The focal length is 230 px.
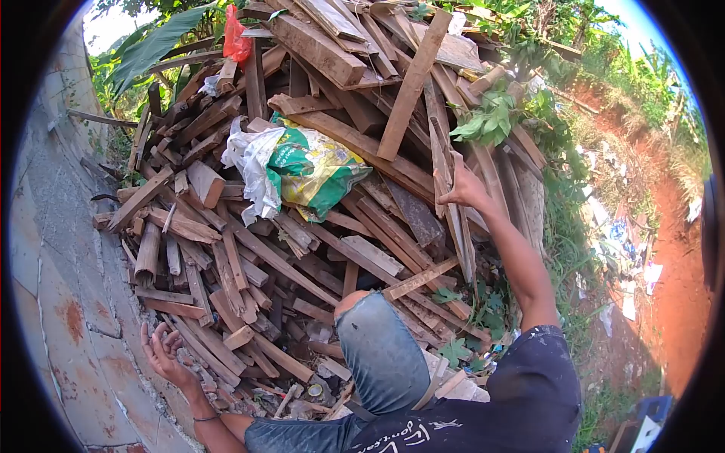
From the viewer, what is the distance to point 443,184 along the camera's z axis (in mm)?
521

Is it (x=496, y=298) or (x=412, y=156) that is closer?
(x=412, y=156)

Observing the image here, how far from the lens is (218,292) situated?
840 millimetres

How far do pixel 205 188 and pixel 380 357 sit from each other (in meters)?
0.73

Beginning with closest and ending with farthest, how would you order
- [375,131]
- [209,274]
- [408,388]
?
[408,388], [375,131], [209,274]

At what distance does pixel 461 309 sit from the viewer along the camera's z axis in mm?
849

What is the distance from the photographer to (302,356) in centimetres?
109.8

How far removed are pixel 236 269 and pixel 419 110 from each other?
882mm

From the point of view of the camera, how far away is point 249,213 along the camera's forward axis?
2.180 feet

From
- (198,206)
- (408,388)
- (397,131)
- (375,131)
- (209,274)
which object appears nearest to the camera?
(408,388)

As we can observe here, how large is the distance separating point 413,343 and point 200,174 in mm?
926

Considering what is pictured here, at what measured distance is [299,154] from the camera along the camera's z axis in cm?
64.1

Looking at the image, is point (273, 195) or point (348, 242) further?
point (348, 242)

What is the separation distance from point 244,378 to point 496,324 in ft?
4.27

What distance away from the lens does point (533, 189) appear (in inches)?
34.00

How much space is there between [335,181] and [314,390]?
3.219 feet

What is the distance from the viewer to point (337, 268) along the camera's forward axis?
1.23m

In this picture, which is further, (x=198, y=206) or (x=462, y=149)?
(x=198, y=206)

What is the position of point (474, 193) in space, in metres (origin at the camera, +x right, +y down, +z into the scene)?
(0.227, -0.082, 0.444)

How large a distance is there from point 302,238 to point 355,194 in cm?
28.1

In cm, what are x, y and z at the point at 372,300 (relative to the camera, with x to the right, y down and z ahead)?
(1.1, 10.5, 35.2)

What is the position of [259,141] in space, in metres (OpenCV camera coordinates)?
(-0.332, -0.283, 0.629)

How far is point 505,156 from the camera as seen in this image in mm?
950
